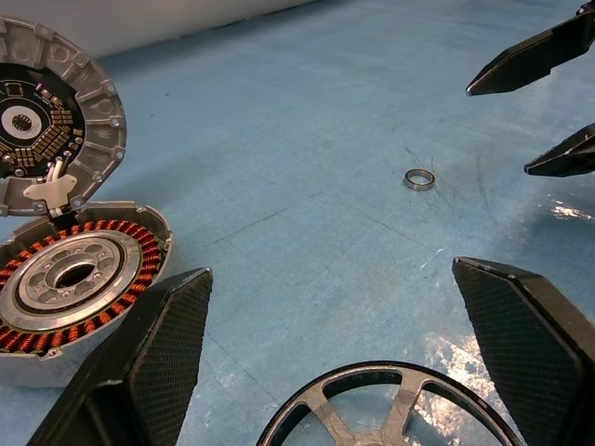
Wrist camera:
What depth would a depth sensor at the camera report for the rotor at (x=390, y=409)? 13.7 cm
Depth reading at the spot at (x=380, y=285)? 19.2 cm
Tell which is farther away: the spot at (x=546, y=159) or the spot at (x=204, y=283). The spot at (x=546, y=159)
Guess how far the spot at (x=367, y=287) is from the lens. 19.1 cm
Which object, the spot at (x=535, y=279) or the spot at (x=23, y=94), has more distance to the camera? The spot at (x=23, y=94)
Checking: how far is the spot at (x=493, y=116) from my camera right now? 32.2 cm
